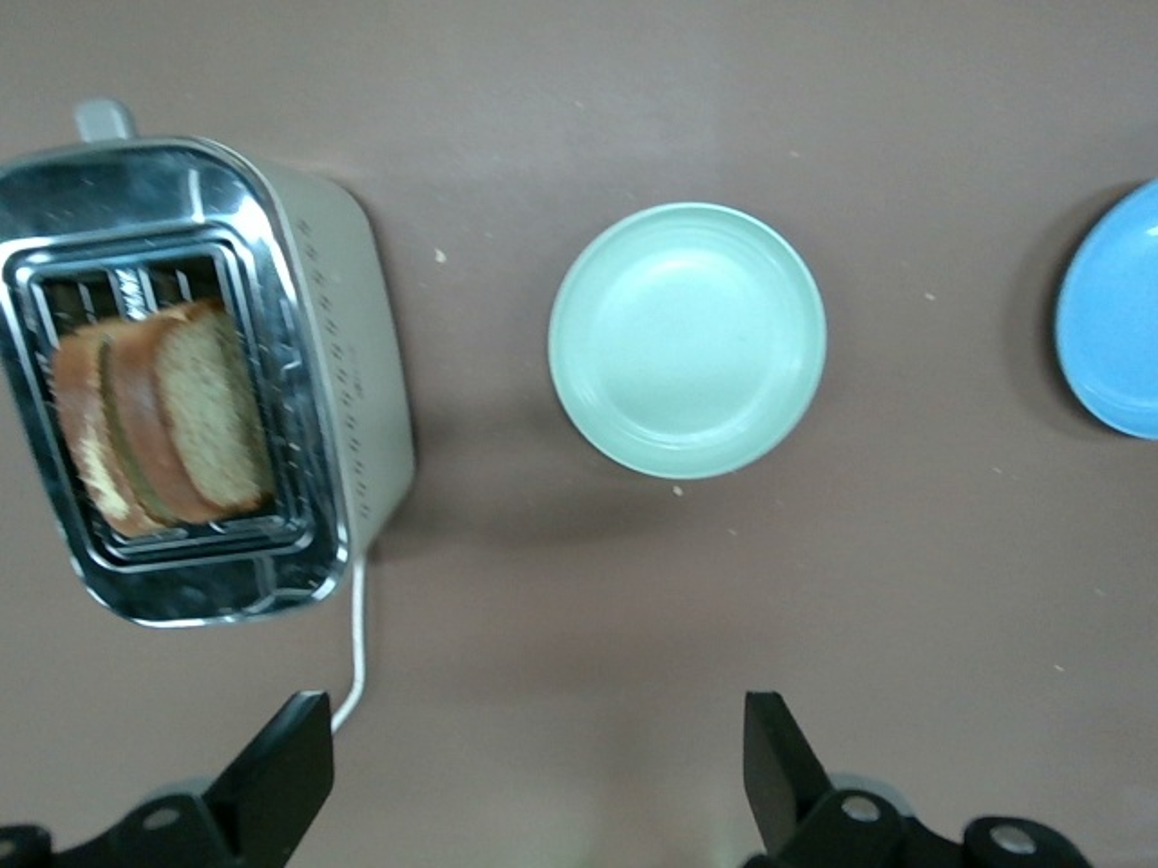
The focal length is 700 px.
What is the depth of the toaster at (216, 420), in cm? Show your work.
Real size ≈ 24.3 cm
Edges: (149, 137), (263, 616)
Apparent size = √((263 − 149)² + (616 − 137)²) = 492 px
Distance = focal length × real size / apparent size = 700 × 24.3 / 492 = 34.6 cm
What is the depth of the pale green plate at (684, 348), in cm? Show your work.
Real size ≈ 19.9 cm
Edges: (686, 203), (686, 478)
Apparent size = 478 − 203 = 275 px
Distance = focal length × real size / apparent size = 700 × 19.9 / 275 = 50.7 cm
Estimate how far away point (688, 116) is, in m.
0.49
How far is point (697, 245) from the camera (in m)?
0.50
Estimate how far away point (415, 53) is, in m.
0.47
